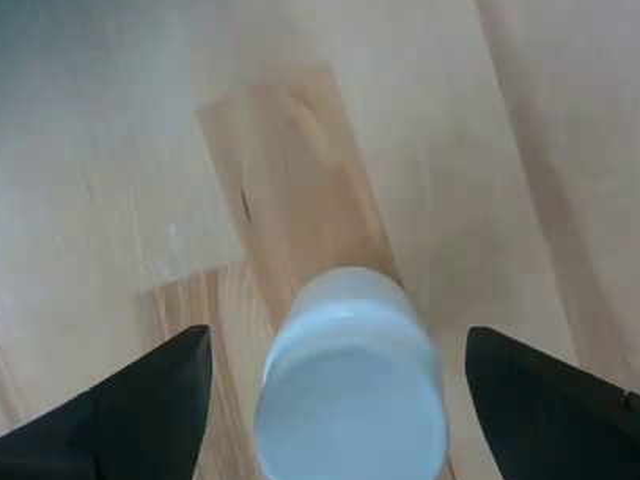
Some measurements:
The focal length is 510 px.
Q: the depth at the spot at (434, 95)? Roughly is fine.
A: Roughly 13 cm from the viewpoint.
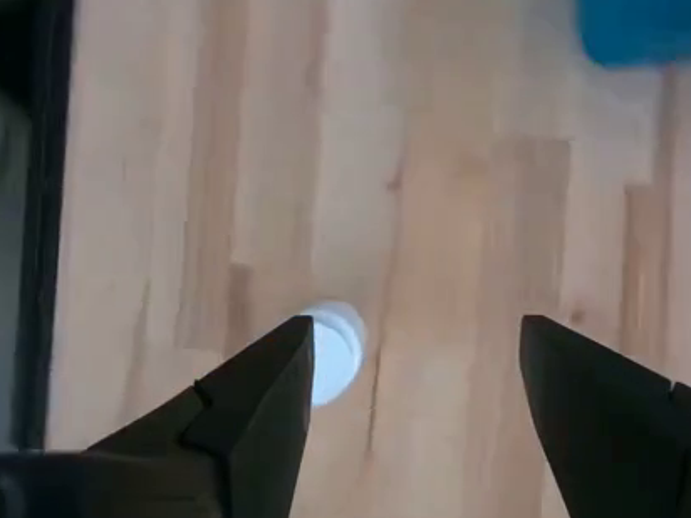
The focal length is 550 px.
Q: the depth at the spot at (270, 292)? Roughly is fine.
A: Roughly 30 cm from the viewpoint.
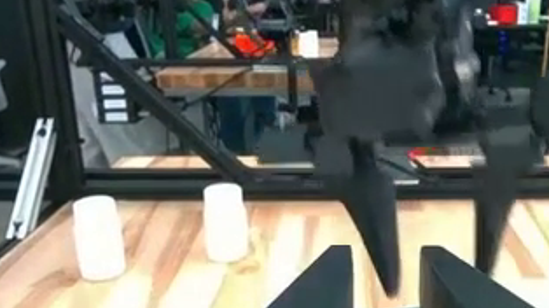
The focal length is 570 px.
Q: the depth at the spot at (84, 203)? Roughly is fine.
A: Roughly 55 cm from the viewpoint.
